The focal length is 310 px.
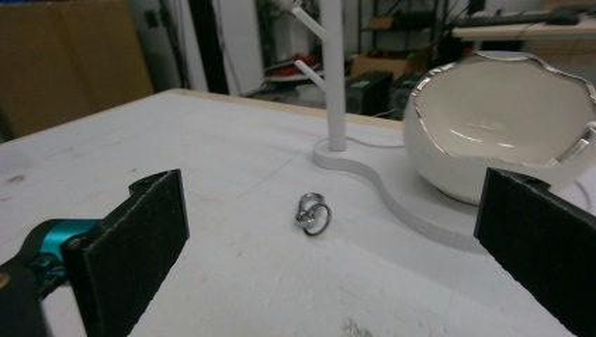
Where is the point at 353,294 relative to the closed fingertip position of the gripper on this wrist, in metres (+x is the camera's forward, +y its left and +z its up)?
(0.091, -0.028, -0.078)

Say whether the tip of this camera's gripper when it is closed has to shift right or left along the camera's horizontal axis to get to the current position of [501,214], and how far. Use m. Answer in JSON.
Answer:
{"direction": "right", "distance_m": 0.047}

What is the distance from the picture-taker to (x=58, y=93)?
1.60 meters

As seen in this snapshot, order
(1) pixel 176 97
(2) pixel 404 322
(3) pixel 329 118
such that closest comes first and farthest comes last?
(2) pixel 404 322 < (3) pixel 329 118 < (1) pixel 176 97

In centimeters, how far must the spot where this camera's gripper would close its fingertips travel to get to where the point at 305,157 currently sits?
26.5

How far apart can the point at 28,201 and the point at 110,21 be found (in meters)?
1.77

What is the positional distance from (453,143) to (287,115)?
11.11 inches

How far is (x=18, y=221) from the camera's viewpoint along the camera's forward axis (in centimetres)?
30.8

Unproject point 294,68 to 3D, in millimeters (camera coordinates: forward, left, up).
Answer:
(2974, 30, 975)

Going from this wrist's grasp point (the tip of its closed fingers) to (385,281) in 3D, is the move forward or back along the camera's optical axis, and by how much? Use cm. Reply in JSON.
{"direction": "forward", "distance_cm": 9.7}

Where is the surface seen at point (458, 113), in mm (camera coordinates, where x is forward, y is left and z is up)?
(289, -153, 52)

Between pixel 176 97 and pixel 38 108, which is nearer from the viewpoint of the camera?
pixel 176 97

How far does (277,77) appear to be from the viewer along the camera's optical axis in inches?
114.79

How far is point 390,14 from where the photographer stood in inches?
111.23

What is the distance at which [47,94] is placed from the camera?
156.9 cm

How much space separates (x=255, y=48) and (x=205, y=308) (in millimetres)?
2635

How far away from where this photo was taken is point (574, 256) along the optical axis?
0.06 meters

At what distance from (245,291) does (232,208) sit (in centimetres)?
10.1

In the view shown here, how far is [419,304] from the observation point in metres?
0.19

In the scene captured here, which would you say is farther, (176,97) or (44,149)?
(176,97)

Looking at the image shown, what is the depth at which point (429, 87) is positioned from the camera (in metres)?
0.27

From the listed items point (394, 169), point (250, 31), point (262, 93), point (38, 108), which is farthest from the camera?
point (262, 93)

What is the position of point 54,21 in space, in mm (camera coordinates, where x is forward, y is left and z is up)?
(1514, 1214, 731)

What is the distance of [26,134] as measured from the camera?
5.116 feet

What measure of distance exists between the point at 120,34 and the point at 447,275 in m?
2.09

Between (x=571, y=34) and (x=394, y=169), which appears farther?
(x=571, y=34)

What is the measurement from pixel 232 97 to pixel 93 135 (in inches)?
11.26
